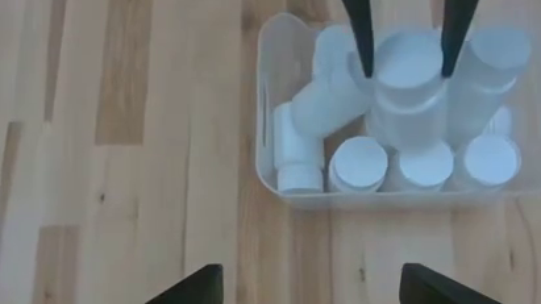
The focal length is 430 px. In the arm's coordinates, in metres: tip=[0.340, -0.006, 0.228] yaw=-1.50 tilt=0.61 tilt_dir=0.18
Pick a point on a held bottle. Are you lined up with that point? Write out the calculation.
Held bottle: pixel (410, 63)
Spot straight below the gripper: (308, 302)
Error right in the image ≈ 0.053 m
Error up in the image ≈ 0.118 m
Image right, in the arm's axes = (cos(yaw), sin(yaw)) = (cos(-1.50), sin(-1.50)) = (0.071, -0.997)
Image up, in the arm's axes = (-sin(yaw), cos(yaw)) = (0.997, 0.071)
Move = error right × image right + error up × image up = 0.053 × (0.071, -0.997) + 0.118 × (0.997, 0.071) = (0.121, -0.044) m
New position = tip + move = (0.340, -0.006) + (0.121, -0.044) = (0.461, -0.050) m
Length of the move = √(0.121² + (-0.044)²) = 0.129 m
Lined up (within 0.02 m)? 0.129 ≥ 0.02, so no
